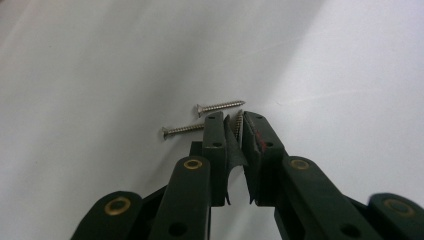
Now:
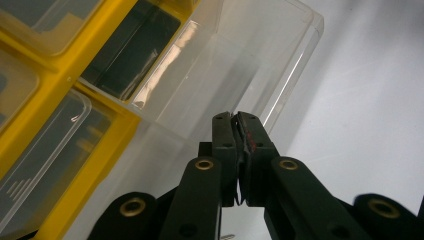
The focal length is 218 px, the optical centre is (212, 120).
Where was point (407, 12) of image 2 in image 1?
out of view
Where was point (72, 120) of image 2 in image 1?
out of view
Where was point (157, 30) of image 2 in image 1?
out of view
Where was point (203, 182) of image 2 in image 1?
on the gripper
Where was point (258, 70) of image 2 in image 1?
out of view
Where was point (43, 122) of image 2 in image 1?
out of view
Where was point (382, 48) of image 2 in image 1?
out of view
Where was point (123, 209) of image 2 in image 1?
on the gripper
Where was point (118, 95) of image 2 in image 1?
out of view
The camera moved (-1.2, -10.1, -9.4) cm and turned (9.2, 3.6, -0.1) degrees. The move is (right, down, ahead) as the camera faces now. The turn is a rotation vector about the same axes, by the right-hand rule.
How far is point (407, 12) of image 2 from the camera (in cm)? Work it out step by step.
In image 1: out of view, so can't triangulate
Depth ≈ 26.8 cm
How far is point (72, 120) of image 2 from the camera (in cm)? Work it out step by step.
In image 1: out of view, so can't triangulate
Depth ≈ 12.2 cm
